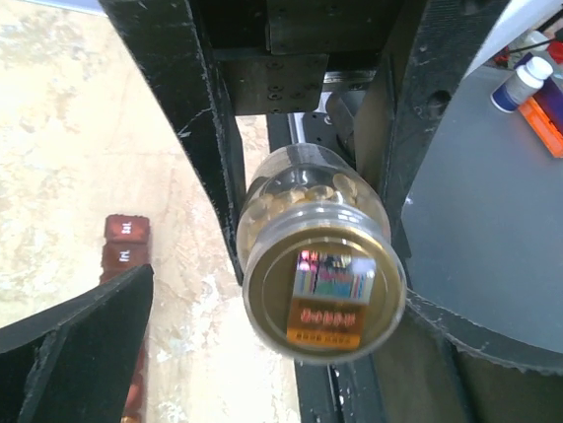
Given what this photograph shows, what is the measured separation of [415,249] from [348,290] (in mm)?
411

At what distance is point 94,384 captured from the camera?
0.099 m

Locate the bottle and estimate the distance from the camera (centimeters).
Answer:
(320,270), 9.2 centimeters

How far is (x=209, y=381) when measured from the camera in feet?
1.111

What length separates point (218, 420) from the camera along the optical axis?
1.069 feet

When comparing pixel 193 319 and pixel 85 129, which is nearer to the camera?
pixel 193 319

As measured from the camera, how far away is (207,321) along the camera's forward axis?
0.364 m

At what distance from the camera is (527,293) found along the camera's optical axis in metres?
0.493

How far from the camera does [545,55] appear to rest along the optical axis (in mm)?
693

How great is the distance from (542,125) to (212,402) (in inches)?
27.46

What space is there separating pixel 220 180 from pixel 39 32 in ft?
1.625

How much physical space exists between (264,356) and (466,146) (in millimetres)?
463

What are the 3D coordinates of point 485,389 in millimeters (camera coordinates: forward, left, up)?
(64, -35, -30)

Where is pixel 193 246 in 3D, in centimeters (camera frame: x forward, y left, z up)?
(39.7, 9.1, -3.6)

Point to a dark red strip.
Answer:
(123, 255)

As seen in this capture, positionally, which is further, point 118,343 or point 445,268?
point 445,268

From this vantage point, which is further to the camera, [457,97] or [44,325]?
[457,97]

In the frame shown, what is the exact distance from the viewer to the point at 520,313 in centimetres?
47.3

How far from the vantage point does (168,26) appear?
0.084m
